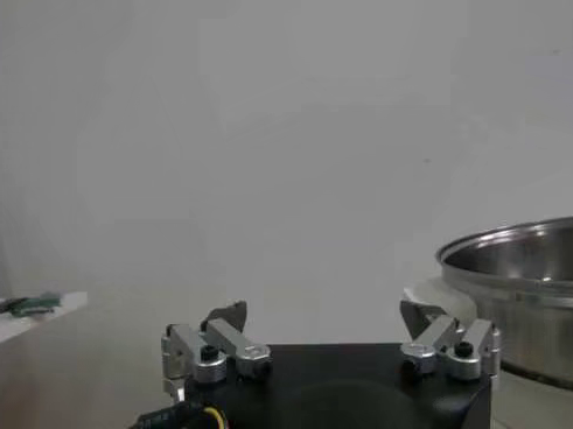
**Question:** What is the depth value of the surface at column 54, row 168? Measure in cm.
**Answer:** 72.1 cm

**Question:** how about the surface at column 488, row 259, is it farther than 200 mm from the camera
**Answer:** yes

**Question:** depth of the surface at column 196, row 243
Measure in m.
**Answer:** 0.693 m

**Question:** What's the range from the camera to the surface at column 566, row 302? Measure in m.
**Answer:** 0.235 m

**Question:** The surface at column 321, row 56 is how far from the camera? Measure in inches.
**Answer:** 25.2 in

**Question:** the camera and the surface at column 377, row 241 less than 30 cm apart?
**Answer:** no

